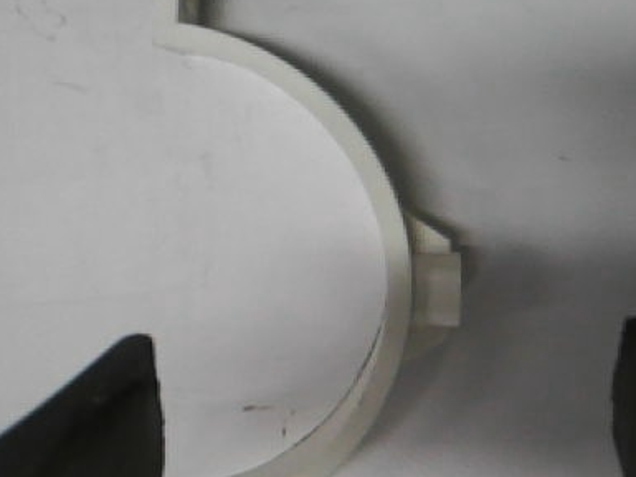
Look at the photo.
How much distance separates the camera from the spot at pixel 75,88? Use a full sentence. The spot at pixel 75,88 has a depth from the camera of 21.7 centimetres.
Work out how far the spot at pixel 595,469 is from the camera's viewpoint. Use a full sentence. Seen from the camera, the spot at pixel 595,469 lies at a depth of 21.4 centimetres.
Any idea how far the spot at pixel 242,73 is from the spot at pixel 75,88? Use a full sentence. From the spot at pixel 242,73 to the spot at pixel 75,88 it is 4.4 centimetres.
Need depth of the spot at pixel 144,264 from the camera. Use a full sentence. The estimated depth of the spot at pixel 144,264 from the camera is 22.0 centimetres.
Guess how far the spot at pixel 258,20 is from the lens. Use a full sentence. The depth at the spot at pixel 258,20 is 21.1 centimetres.
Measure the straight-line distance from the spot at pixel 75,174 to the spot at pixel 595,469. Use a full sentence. As the crow flies, the spot at pixel 75,174 to the spot at pixel 595,469 is 15.6 centimetres.
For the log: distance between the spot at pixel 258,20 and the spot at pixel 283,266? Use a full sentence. The spot at pixel 283,266 lies at a distance from the spot at pixel 258,20 of about 6.5 centimetres.
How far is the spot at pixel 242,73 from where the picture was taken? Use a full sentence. From the lens, the spot at pixel 242,73 is about 21.3 centimetres away.
